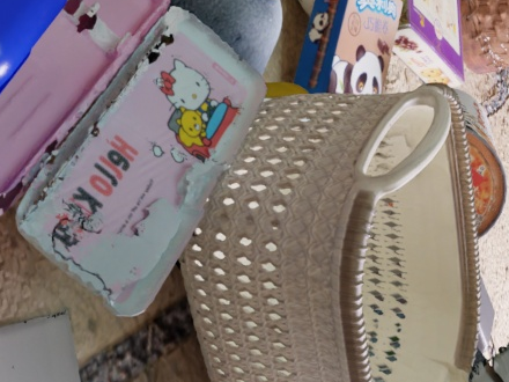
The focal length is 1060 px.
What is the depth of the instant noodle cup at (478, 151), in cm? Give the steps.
Endpoints: (433, 83), (489, 231)
Physical size ≈ 14.1 cm
Size in pixels = √((489 − 433)² + (231 − 83)²) = 158 px
Depth = focal length × physical size / size in pixels = 1060 × 14.1 / 158 = 94.6 cm
